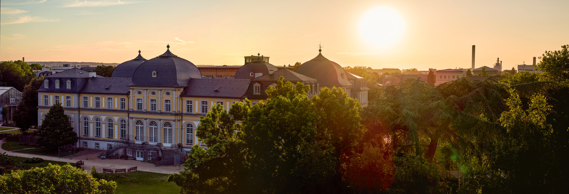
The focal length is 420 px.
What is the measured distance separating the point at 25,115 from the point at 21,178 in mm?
43490

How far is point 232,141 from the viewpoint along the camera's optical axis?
29.9m

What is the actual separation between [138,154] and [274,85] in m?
17.9

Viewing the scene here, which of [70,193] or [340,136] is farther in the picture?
[340,136]

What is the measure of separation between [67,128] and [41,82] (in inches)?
804

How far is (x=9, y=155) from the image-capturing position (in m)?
47.8

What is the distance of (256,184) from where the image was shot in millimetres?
27141

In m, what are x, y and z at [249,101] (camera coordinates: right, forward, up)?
(-2.78, 32.94, -0.32)

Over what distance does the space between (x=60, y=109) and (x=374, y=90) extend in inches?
1462

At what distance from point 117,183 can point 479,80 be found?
32.1 meters

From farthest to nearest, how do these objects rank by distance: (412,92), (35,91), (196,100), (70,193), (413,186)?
1. (35,91)
2. (196,100)
3. (412,92)
4. (413,186)
5. (70,193)

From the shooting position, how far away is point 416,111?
30.9 m

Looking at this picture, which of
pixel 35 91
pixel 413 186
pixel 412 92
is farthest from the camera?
pixel 35 91

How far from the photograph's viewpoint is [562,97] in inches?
1271

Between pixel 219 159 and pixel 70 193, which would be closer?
pixel 70 193

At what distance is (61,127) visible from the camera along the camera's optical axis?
49.2 metres

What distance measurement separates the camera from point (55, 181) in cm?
2295

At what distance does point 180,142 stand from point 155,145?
2.94 m

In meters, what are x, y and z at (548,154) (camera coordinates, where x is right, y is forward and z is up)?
(15.30, 24.17, -3.32)

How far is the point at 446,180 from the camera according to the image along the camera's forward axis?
31.2m

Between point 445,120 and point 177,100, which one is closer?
point 445,120

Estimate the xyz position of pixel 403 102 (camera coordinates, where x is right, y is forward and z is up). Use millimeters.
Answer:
(9185, 32250, -416)

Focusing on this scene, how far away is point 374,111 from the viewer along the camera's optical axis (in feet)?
106
